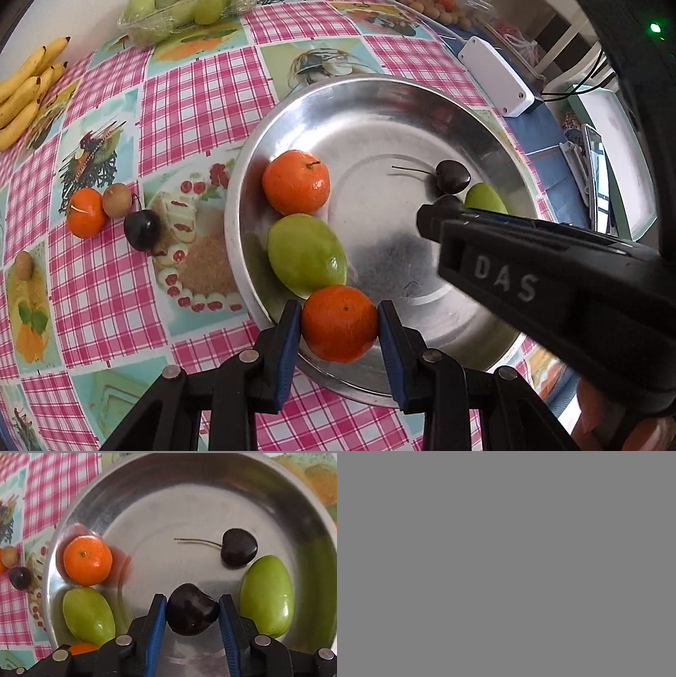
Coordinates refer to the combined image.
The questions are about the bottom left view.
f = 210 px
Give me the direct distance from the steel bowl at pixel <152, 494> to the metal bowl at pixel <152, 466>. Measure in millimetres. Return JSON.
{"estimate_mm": 25}
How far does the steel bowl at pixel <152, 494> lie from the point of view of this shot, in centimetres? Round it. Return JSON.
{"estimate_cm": 18}
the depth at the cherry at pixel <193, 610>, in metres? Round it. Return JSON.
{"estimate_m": 0.11}
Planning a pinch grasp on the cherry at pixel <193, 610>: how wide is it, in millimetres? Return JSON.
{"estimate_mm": 27}
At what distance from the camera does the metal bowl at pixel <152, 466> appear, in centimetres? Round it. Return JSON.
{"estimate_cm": 17}
